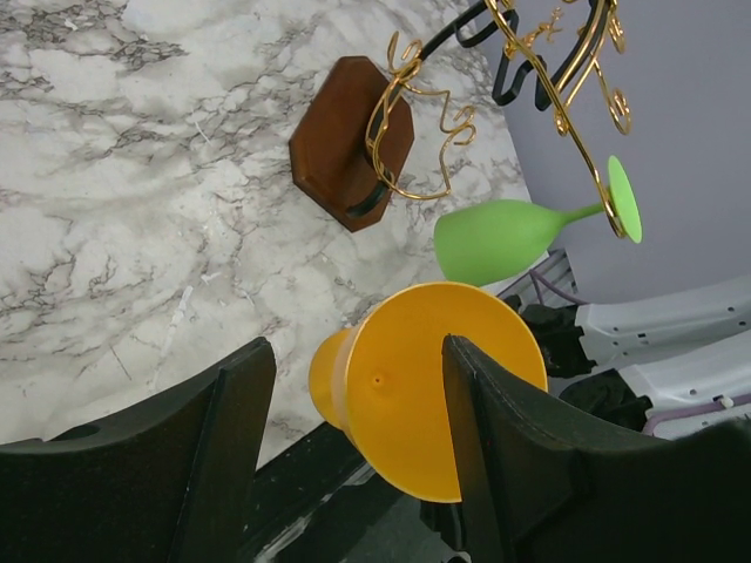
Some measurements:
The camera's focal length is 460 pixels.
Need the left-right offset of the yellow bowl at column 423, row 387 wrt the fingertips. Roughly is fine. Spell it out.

right: three centimetres

